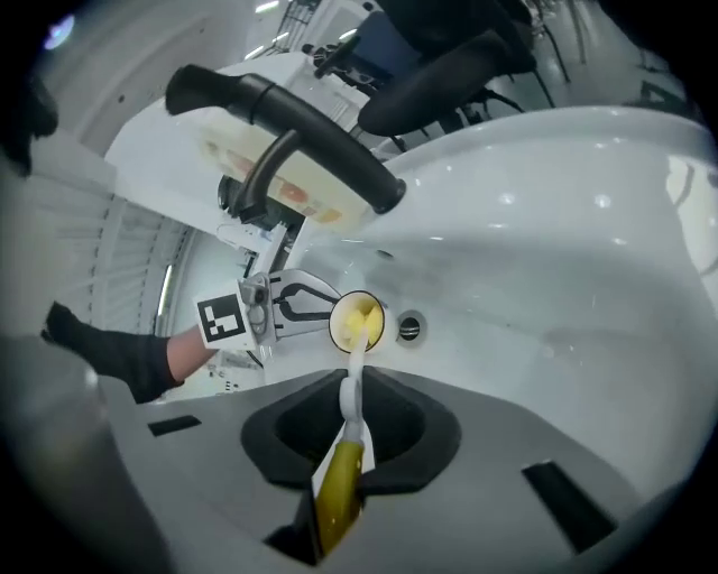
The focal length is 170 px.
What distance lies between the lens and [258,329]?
0.213 meters

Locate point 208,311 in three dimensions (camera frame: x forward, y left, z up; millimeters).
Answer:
(176, 190, -32)

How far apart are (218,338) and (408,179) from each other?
0.988 feet

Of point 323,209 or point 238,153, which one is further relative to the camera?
point 323,209

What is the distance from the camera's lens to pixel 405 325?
0.267 m

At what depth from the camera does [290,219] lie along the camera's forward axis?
1.407 meters

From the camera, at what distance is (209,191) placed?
1684mm

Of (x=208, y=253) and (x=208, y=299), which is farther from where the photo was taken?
(x=208, y=253)

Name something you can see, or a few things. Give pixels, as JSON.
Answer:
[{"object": "cup", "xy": [357, 321]}]

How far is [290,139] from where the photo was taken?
0.108 metres

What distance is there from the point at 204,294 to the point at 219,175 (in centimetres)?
277.0

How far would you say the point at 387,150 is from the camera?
1074 mm

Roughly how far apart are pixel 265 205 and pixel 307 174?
0.085m

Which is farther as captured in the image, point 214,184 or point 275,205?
point 214,184

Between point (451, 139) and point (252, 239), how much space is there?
1882mm

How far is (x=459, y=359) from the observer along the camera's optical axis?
7.65 inches

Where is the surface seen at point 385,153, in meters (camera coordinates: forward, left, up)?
(1.060, -0.209, 0.981)

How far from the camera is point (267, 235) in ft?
3.123
